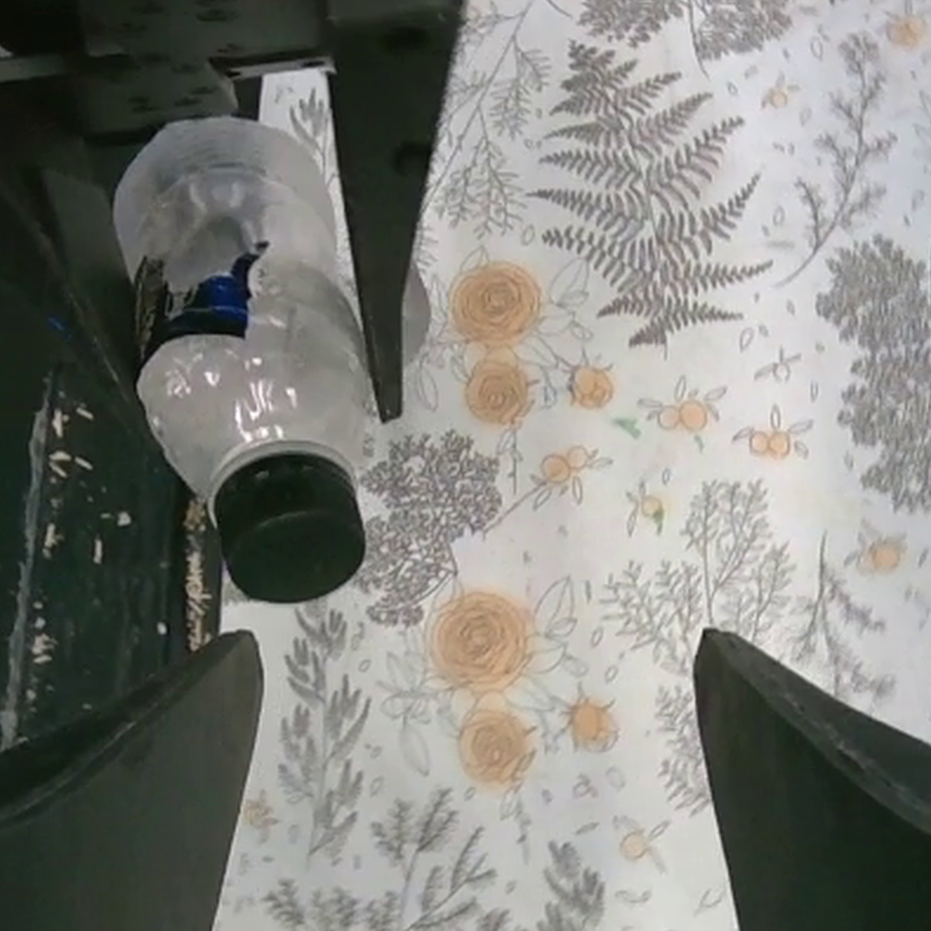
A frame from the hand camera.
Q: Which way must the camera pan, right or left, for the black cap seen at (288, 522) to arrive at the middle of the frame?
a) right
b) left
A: b
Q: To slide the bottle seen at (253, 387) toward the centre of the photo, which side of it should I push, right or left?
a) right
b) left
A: b
